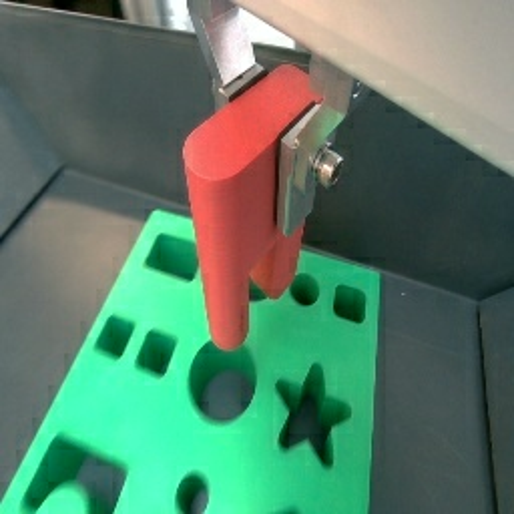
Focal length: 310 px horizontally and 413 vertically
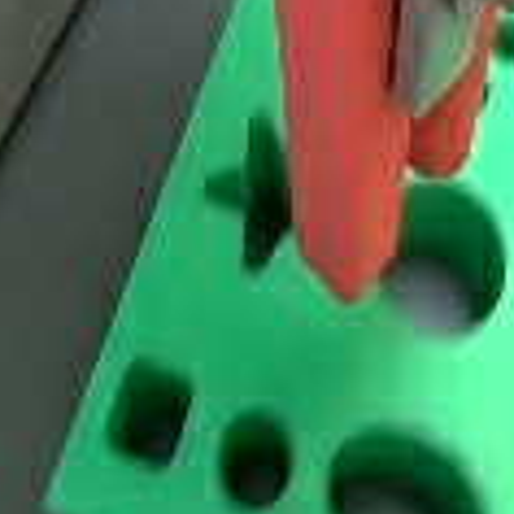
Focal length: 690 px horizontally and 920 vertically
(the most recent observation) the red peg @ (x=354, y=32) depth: 4.6 inches
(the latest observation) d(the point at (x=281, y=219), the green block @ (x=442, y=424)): 4.6 inches
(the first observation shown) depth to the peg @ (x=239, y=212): 4.5 inches
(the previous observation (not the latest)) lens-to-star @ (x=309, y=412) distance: 10.6 inches
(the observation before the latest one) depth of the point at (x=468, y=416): 10.6 inches
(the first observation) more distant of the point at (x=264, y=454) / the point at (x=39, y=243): the point at (x=39, y=243)
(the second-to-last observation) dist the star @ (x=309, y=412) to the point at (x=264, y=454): 2.8 inches
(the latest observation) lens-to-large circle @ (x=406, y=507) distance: 11.0 inches
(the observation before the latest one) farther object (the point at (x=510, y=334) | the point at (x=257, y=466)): the point at (x=510, y=334)
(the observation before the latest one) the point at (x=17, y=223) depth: 15.5 inches
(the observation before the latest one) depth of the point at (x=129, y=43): 12.3 inches
